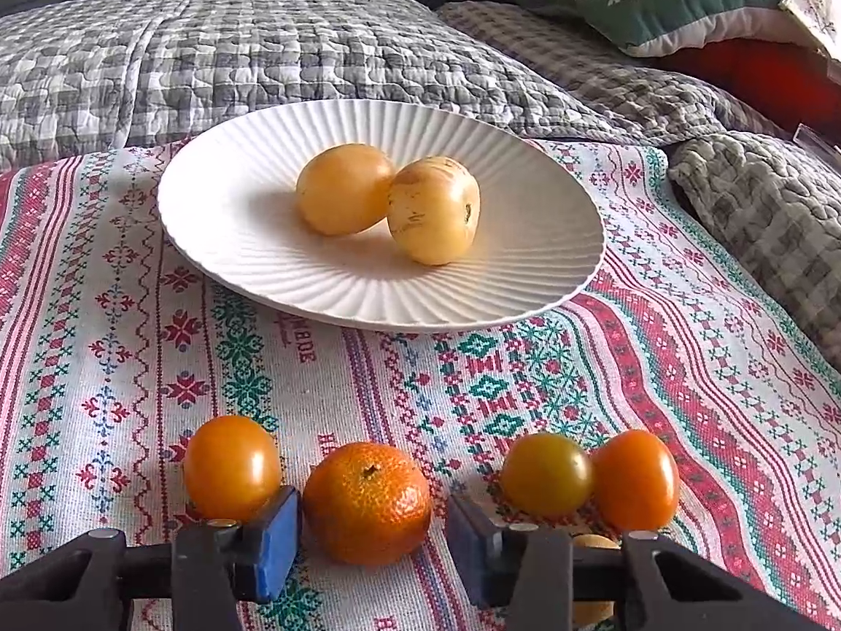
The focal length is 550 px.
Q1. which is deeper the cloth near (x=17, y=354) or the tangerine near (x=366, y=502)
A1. the cloth

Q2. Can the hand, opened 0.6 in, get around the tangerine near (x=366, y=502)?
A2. No.

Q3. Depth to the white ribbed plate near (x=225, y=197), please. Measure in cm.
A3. Close to 25.2 cm.

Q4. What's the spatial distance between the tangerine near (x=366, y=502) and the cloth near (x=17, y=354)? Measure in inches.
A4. Just about 6.4 in.

